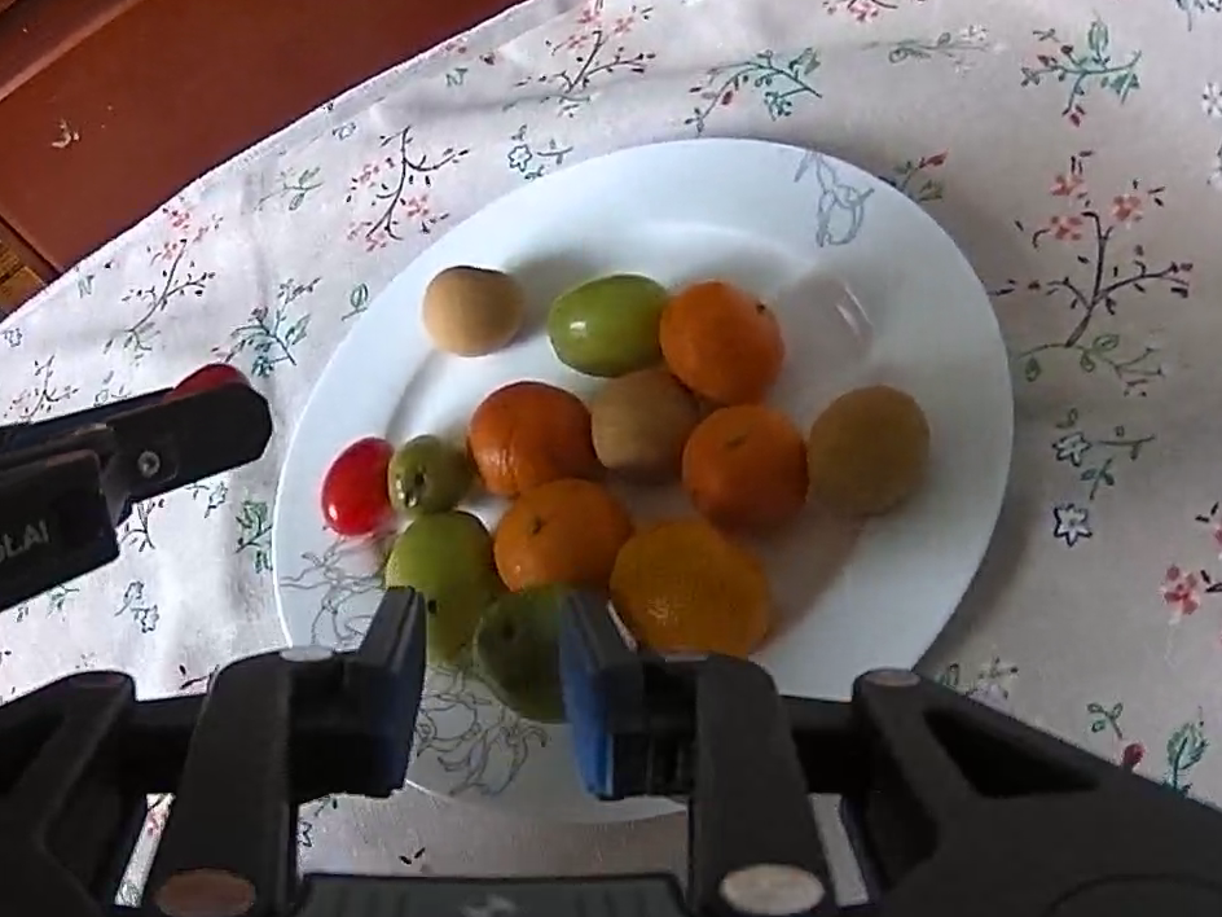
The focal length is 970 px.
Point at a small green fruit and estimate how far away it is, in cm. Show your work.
Location: (429, 472)
Edge pixels: (388, 483), (472, 466)
Size in the image = √((472 - 388)² + (483 - 466)²) = 86 px
Actual size ≈ 2.2 cm
Distance from the camera = focal length · actual size / size in the image = 970 · 2.2 / 86 = 24.8 cm
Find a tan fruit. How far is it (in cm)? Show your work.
Location: (473, 310)
Edge pixels: (421, 311), (524, 311)
Size in the image = 524 - 421 = 103 px
Actual size ≈ 3.1 cm
Distance from the camera = focal length · actual size / size in the image = 970 · 3.1 / 103 = 29.2 cm
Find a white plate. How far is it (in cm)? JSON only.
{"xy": [914, 343], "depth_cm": 22.4}
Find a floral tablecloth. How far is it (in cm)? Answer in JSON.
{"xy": [1147, 136], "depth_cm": 22.9}
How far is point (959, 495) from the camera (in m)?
0.194
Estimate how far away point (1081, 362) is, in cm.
20.8
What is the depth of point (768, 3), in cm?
33.5
